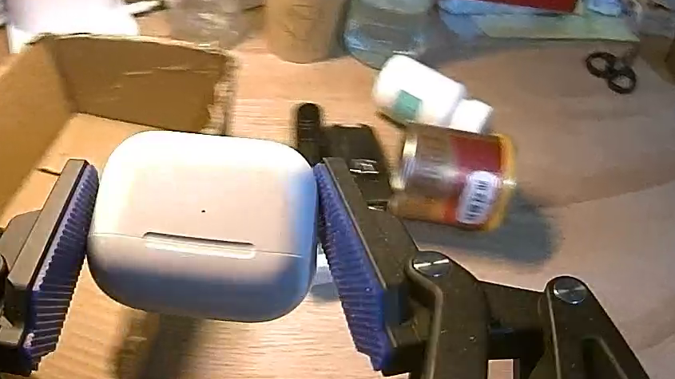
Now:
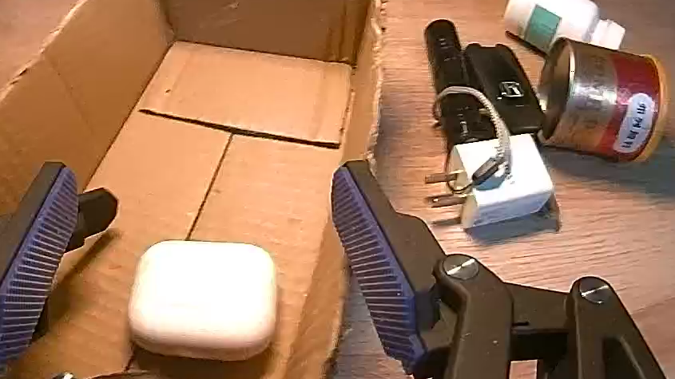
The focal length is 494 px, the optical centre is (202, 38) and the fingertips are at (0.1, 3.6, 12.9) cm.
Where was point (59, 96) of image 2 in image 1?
out of view
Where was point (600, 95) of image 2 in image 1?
[437, 174]
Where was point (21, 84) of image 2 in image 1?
out of view
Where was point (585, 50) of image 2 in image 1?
[428, 133]
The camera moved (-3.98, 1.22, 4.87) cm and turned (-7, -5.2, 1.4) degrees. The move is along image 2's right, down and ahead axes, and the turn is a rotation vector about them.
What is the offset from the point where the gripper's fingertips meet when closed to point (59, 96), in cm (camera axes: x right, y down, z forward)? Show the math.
Match in image 1: out of view, so can't triangulate
Depth ≈ 19.8 cm
Right of the camera ≈ -6.0 cm
Down from the camera ≈ 2.4 cm
From the fingertips = (right, down, depth) − fingertips = (-6.0, 2.4, 19.8) − (0.1, 3.6, 12.9) = (-6.1, -1.2, 6.9) cm
Between the fingers? no
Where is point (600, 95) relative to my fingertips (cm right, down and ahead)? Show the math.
Match in image 1: (437, 174)
Lens distortion: too large to triangulate
Depth ≈ 16.7 cm
Right of the camera ≈ 17.9 cm
Down from the camera ≈ 2.6 cm
From the fingertips = (right, down, depth) − fingertips = (17.9, 2.6, 16.7) − (0.1, 3.6, 12.9) = (17.8, -1.0, 3.8) cm
Between the fingers? no
